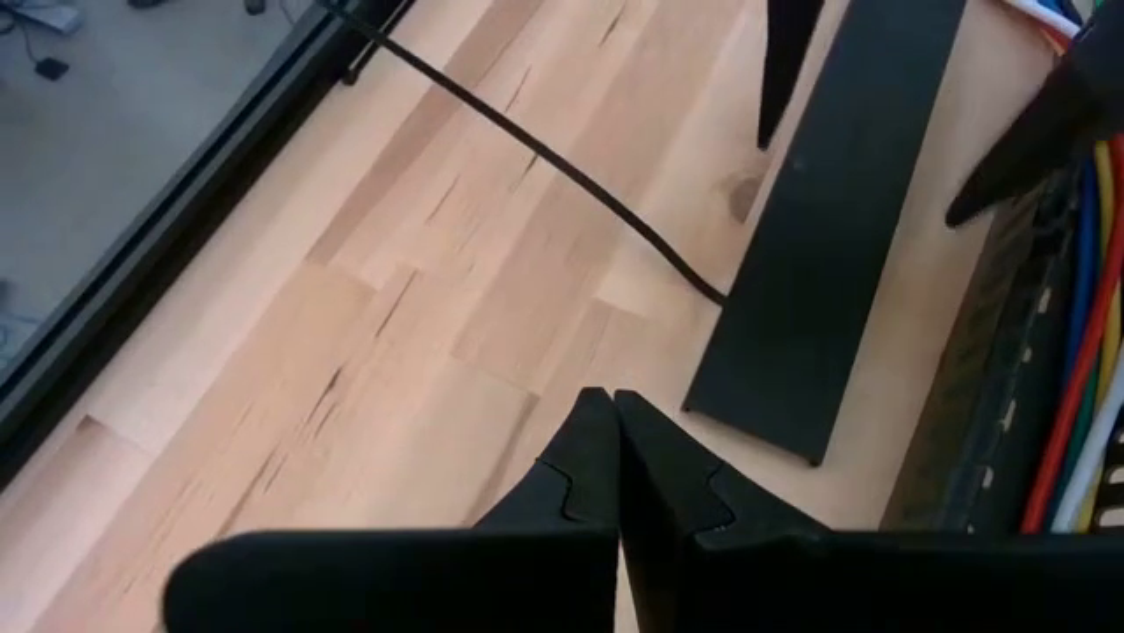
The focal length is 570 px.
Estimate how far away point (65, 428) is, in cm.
23.9
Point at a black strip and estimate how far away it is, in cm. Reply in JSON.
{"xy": [775, 370], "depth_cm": 21.4}
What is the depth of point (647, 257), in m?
0.240
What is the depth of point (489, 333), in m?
0.234
